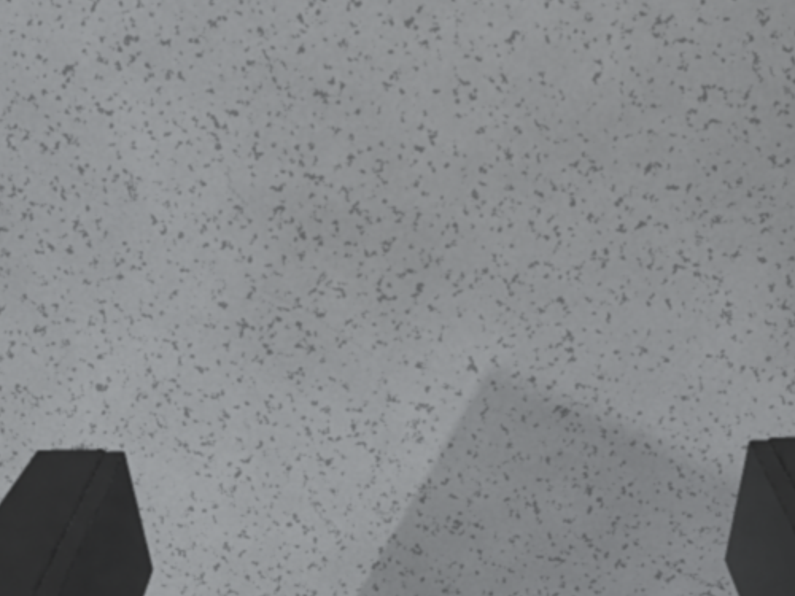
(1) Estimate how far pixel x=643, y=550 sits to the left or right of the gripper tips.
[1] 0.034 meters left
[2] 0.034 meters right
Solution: 2
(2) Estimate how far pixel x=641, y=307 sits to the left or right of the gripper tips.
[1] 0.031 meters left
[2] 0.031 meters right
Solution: 2
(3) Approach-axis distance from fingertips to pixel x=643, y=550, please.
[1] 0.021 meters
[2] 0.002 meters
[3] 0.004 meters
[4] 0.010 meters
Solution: 1
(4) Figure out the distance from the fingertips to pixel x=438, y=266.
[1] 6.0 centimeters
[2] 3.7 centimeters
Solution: 2
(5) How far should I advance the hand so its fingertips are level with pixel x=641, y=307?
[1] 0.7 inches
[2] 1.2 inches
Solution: 2
